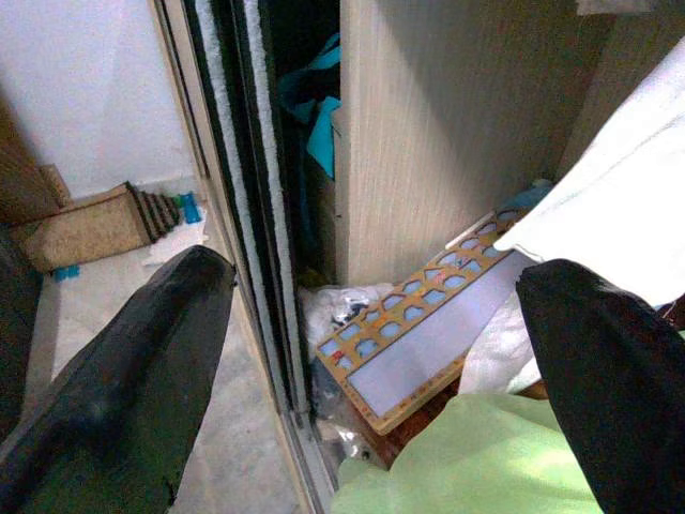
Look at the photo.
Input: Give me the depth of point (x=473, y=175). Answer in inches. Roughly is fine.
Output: 25 in
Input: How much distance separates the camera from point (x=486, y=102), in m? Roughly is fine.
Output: 0.55 m
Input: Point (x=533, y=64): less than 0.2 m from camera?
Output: no
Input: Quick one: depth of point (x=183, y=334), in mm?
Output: 71 mm
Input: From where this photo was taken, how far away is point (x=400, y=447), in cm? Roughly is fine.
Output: 48 cm
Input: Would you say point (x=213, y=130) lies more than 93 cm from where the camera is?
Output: no
